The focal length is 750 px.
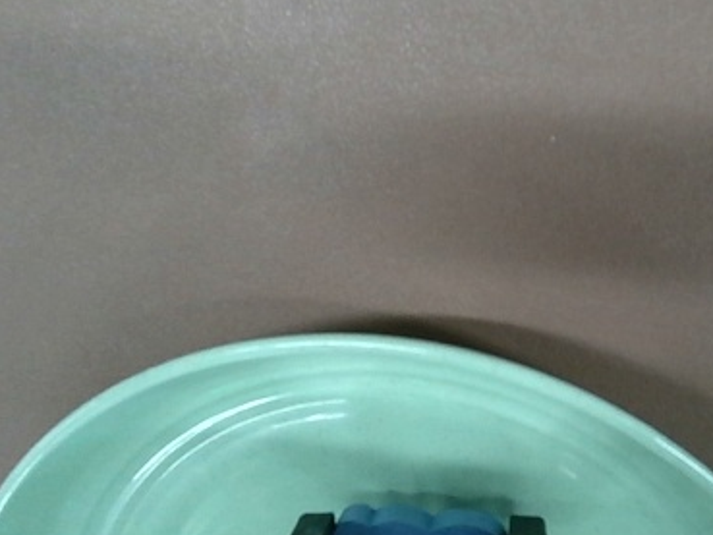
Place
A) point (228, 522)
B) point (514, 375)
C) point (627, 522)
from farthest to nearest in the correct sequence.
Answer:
point (228, 522)
point (627, 522)
point (514, 375)

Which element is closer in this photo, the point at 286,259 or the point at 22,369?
the point at 286,259

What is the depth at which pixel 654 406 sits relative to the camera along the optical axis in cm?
15.0

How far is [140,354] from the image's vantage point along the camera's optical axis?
18.1cm

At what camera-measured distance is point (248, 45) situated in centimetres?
15.8

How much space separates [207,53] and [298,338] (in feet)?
0.210

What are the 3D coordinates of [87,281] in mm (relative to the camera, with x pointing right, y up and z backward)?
(-60, -3, -181)

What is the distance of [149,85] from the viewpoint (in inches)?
6.53

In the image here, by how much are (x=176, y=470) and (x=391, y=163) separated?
8.7 centimetres

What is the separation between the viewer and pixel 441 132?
0.151 m

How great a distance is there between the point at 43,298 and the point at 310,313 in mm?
64

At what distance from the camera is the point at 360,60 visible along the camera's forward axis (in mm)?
152

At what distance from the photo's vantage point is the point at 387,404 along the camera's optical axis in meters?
0.161

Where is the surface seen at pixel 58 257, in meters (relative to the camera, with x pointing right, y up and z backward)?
(-0.067, 0.002, -0.181)

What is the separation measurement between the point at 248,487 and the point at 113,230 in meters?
0.066

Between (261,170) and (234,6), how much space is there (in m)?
0.033

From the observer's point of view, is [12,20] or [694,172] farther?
[12,20]

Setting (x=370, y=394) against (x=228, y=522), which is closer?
(x=370, y=394)

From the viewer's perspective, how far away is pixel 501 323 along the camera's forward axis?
156 millimetres

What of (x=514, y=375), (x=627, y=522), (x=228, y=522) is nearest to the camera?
(x=514, y=375)

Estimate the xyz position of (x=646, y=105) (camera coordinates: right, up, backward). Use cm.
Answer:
(5.5, 3.1, -13.8)

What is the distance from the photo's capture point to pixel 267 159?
0.162m

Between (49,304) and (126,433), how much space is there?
0.038m
